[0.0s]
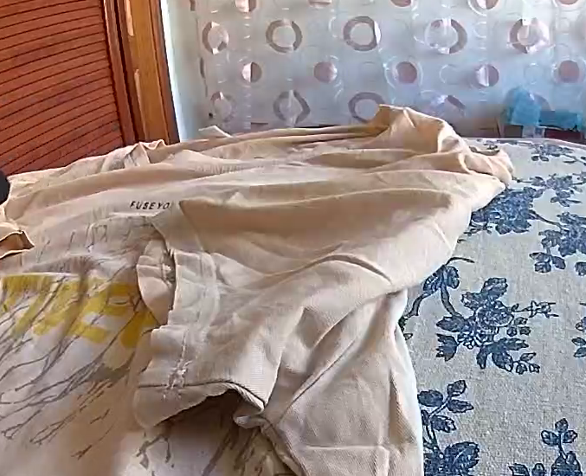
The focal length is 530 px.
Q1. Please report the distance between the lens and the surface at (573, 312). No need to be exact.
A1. 7 inches

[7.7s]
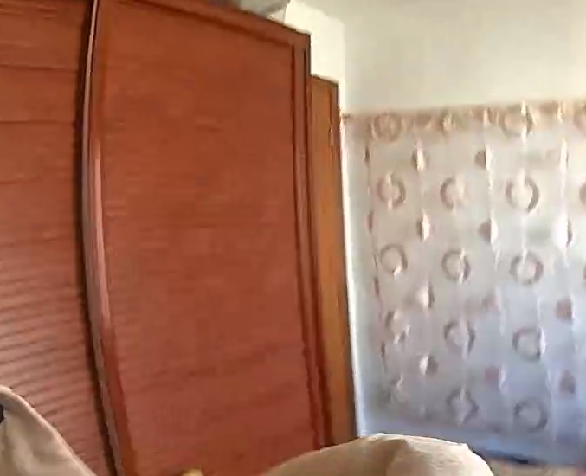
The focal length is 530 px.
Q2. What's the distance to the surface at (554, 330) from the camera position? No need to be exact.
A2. 78 inches

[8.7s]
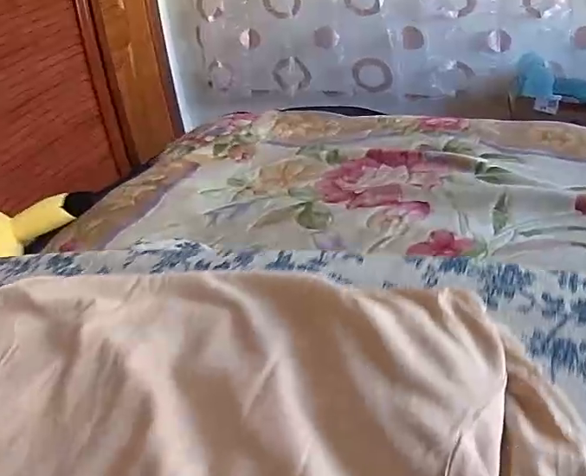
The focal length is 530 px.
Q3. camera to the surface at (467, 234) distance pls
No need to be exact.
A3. 34 inches

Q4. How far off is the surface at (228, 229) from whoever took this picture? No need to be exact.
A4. 40 inches

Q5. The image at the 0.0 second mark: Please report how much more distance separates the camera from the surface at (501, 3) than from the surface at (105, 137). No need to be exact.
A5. 17 inches

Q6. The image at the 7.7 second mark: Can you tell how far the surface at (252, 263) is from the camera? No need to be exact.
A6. 56 inches

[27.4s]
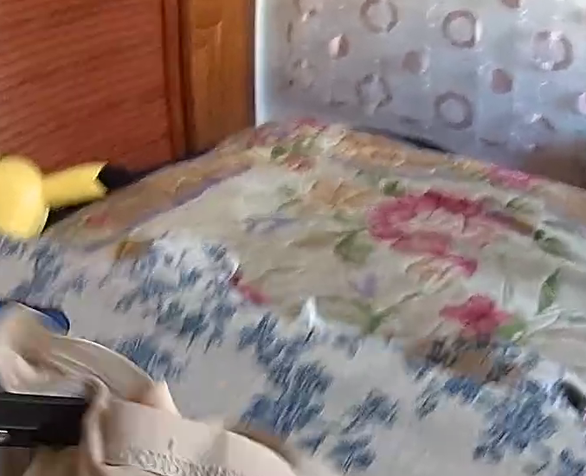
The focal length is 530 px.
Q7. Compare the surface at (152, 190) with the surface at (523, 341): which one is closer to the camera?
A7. The surface at (523, 341)

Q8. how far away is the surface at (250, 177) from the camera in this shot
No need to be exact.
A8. 44 inches

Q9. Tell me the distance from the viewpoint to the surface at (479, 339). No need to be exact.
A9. 27 inches

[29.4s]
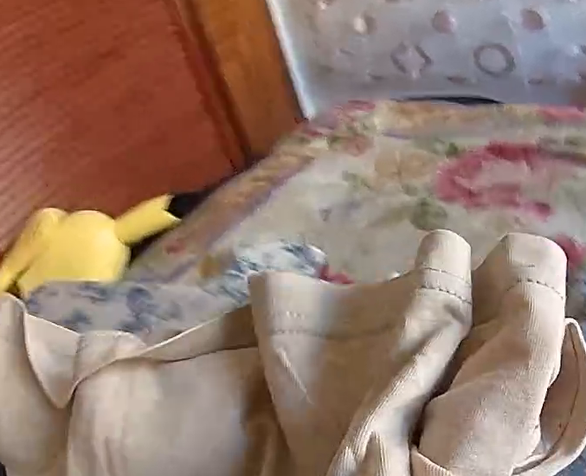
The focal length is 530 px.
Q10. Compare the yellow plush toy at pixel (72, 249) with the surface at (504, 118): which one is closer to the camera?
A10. The yellow plush toy at pixel (72, 249)

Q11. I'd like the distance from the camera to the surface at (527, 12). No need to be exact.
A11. 63 inches

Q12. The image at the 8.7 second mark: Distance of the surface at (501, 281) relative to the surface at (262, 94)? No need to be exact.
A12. 79 inches

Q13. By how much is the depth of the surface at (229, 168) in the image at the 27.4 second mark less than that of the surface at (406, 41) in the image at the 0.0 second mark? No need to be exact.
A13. 31 inches

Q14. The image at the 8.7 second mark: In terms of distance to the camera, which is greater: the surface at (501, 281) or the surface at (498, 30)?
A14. The surface at (498, 30)

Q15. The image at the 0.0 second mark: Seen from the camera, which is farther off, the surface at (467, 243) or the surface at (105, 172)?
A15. The surface at (105, 172)

